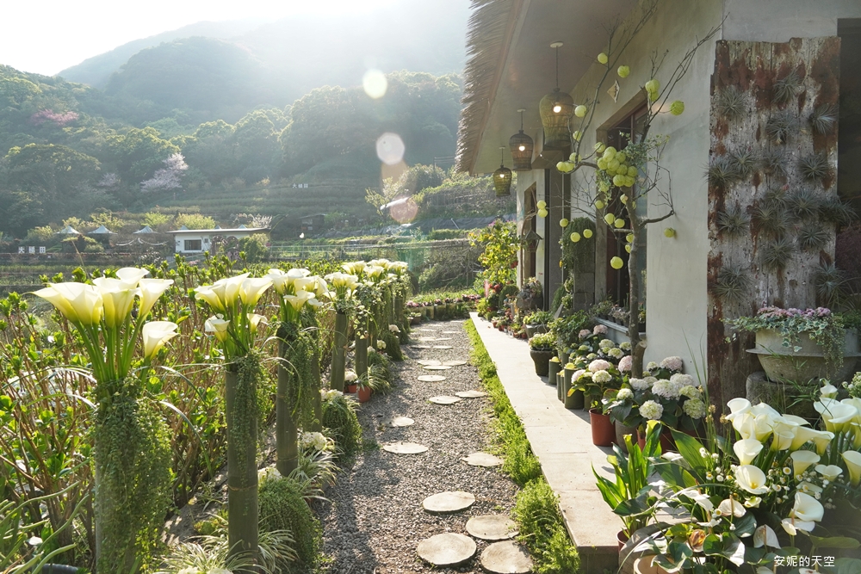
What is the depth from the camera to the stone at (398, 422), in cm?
522.6
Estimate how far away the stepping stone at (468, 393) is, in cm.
621.5
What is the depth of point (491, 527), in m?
3.13
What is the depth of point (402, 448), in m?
4.51
